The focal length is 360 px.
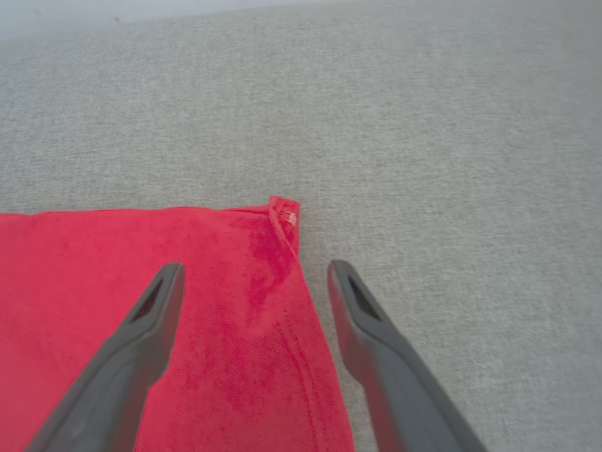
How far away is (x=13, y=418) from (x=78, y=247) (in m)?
0.093

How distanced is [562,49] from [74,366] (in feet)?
1.241

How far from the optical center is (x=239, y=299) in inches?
7.28

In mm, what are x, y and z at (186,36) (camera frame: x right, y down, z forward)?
(-88, -145, 284)

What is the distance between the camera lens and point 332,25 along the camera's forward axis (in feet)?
0.944

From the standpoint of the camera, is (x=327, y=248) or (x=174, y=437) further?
(x=327, y=248)

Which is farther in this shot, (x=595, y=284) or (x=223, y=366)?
(x=595, y=284)

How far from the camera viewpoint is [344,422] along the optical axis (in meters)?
0.162

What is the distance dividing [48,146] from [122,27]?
0.127 meters

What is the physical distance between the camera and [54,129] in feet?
0.768

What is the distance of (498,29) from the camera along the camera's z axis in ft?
0.952

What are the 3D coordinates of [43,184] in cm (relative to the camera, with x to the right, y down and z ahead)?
(-15.9, -2.6, 21.3)

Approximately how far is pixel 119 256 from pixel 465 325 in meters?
0.188

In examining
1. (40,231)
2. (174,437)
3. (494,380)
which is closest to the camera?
(174,437)

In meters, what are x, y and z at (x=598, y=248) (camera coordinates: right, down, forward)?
(0.164, 0.013, 0.209)

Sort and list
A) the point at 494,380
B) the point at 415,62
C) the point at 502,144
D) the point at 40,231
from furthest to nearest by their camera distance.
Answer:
the point at 415,62
the point at 502,144
the point at 40,231
the point at 494,380

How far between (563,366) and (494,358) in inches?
1.38

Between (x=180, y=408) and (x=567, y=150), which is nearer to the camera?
(x=180, y=408)

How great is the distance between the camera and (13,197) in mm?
208

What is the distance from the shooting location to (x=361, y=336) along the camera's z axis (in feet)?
0.275

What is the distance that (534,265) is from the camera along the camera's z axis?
0.664 ft

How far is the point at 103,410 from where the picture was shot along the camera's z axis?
0.059 metres

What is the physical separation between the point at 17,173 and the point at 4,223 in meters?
0.038
